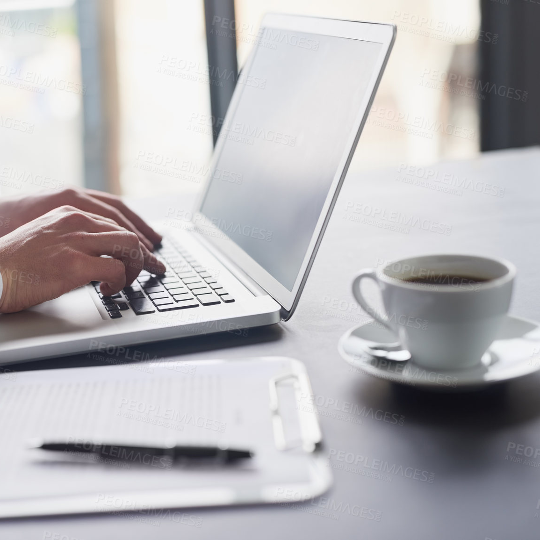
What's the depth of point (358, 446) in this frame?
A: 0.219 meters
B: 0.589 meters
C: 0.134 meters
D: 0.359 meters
B
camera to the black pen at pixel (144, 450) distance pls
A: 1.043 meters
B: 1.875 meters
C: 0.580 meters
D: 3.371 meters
C
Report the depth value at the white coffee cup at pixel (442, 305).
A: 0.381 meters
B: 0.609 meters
B
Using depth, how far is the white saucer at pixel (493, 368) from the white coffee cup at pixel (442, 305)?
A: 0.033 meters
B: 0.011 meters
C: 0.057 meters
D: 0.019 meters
C
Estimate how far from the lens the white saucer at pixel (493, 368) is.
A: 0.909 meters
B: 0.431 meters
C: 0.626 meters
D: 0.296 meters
C
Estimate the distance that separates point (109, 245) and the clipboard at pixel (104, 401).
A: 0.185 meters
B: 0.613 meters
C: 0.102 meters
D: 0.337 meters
A
